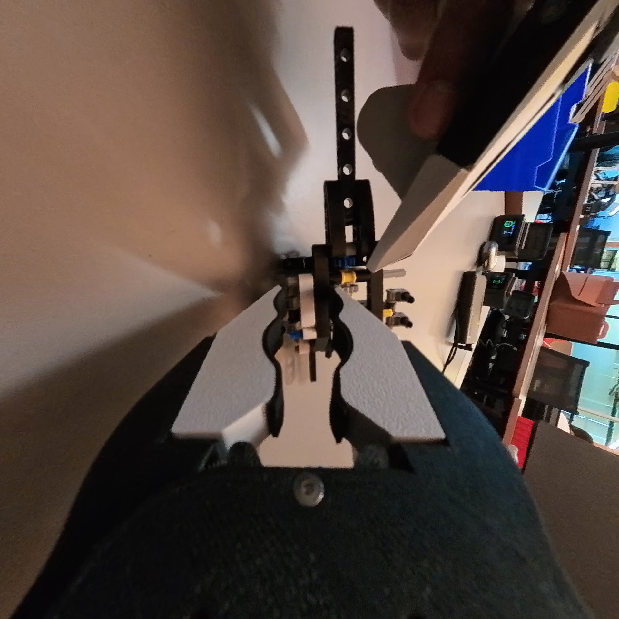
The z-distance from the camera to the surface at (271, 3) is 13.9cm.
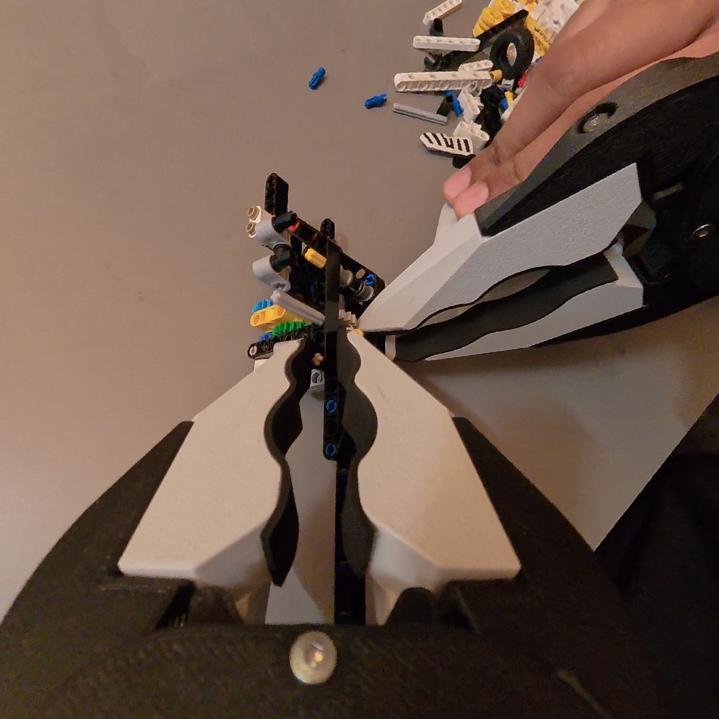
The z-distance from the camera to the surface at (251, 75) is 26.4cm.
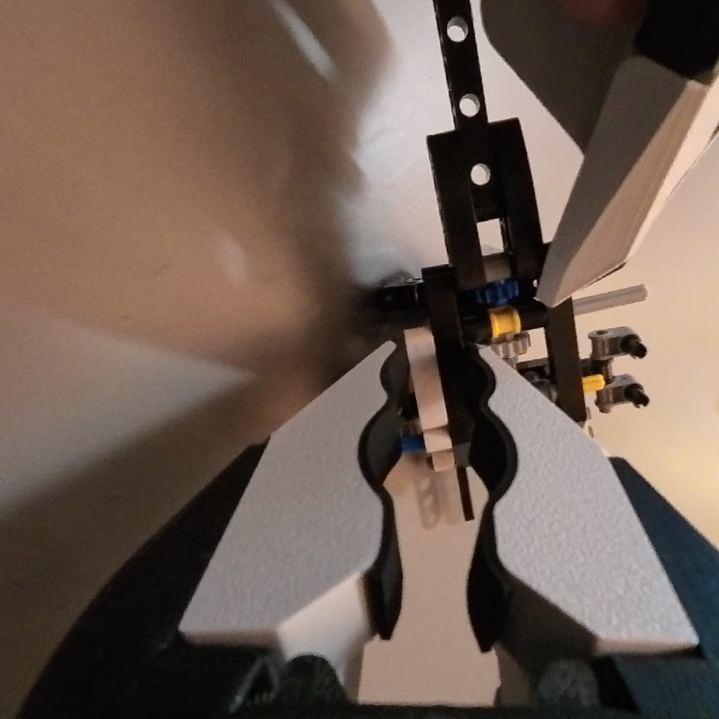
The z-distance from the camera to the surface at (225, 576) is 7.3cm.
